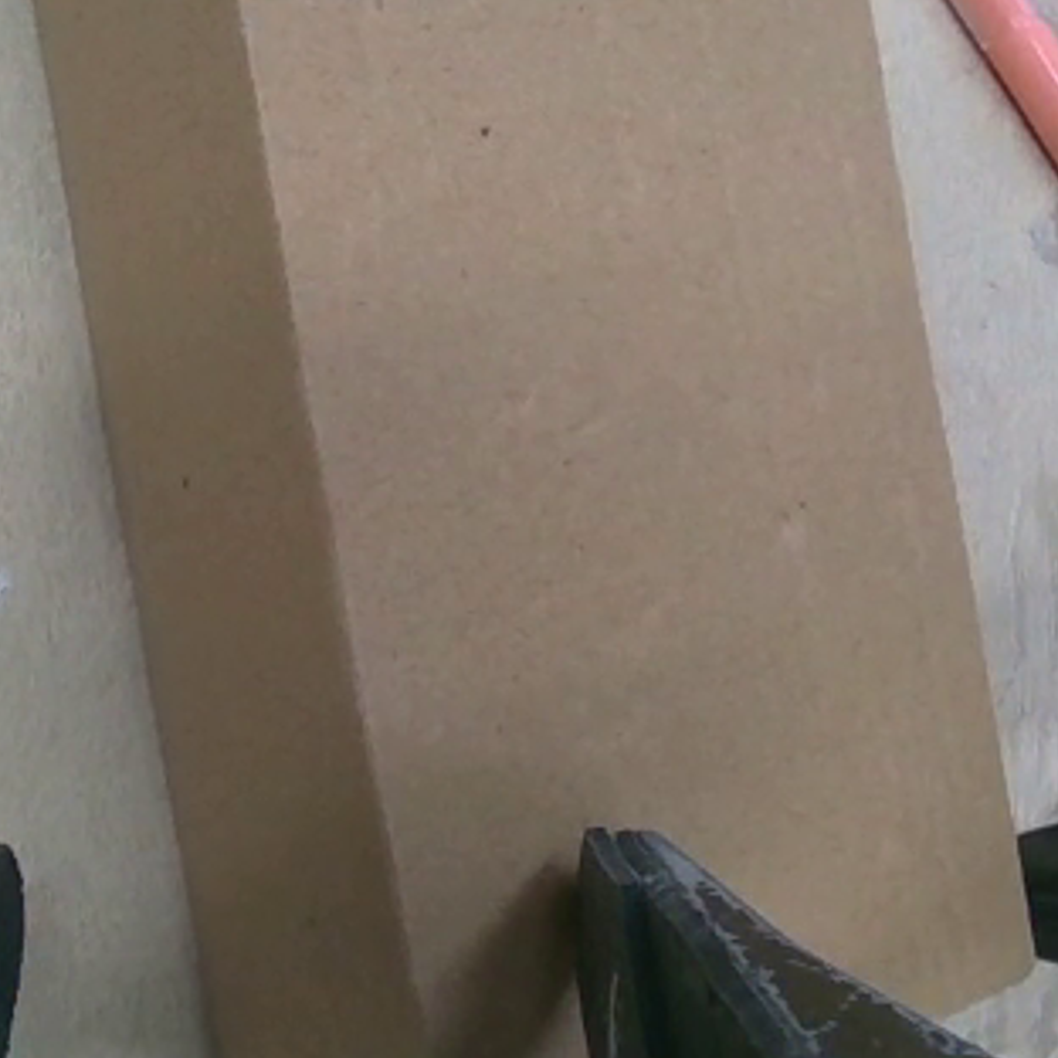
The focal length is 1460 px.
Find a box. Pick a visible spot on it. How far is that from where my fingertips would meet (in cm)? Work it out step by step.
Where the fingertips would meet: at (317, 860), depth ≈ 14.8 cm
Box: at (466, 72), depth ≈ 15.0 cm
Ahead = object depth − fingertip depth = 15.0 − 14.8 = 0.2 cm
Right of the fingertips ≈ 1.5 cm
Down from the fingertips ≈ -8.1 cm
Straight-line distance = √(ahead² + right² + down²) = √(0.2² + 1.5² + (-8.1)²) = 8.2 cm
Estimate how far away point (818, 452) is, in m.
0.173
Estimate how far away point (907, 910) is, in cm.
17.4
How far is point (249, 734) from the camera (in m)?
0.159
